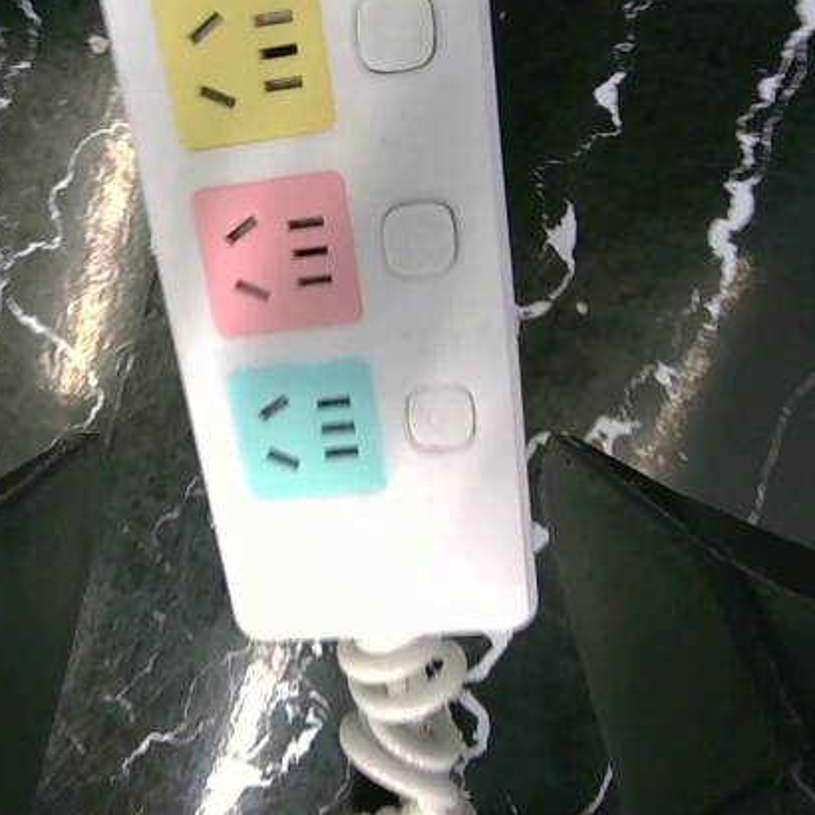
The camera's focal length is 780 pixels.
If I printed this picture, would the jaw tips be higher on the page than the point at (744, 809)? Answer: yes
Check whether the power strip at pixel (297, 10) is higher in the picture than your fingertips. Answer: yes
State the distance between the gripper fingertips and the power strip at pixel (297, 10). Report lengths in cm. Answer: 8.7
